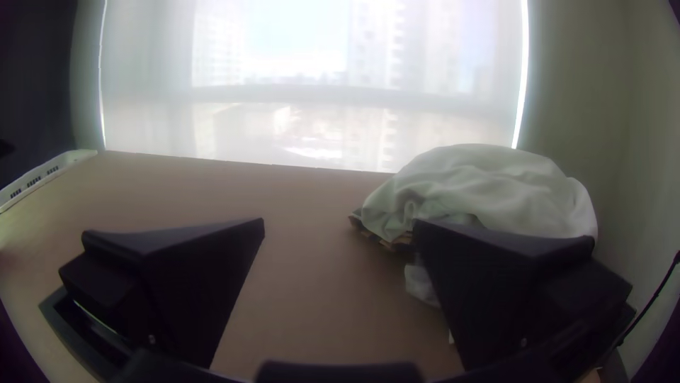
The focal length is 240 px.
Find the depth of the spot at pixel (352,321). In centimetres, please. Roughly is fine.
20 centimeters.

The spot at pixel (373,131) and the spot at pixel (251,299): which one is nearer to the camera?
The spot at pixel (251,299).

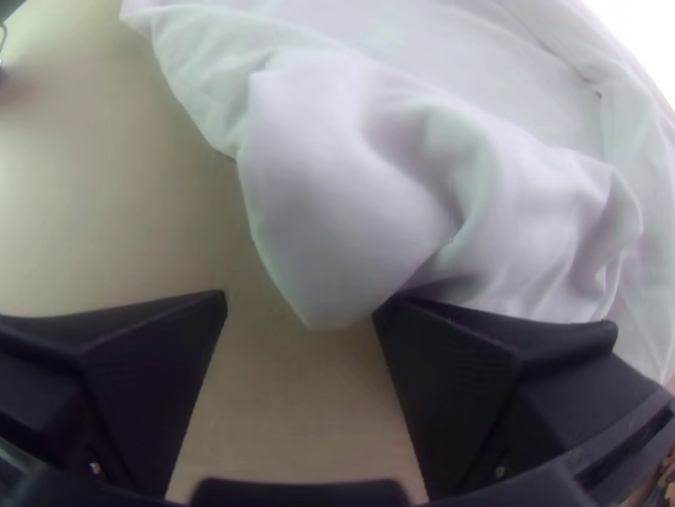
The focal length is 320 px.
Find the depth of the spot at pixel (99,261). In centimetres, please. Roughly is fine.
14 centimeters.

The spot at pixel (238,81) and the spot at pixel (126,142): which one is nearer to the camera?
The spot at pixel (238,81).

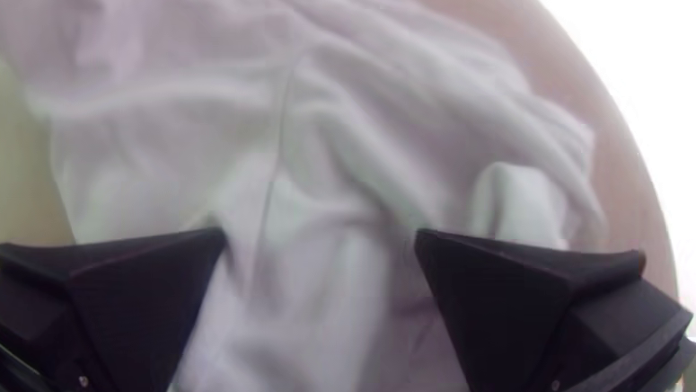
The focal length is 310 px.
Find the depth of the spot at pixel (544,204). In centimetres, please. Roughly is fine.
10 centimeters.

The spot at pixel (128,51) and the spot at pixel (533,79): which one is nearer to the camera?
The spot at pixel (128,51).

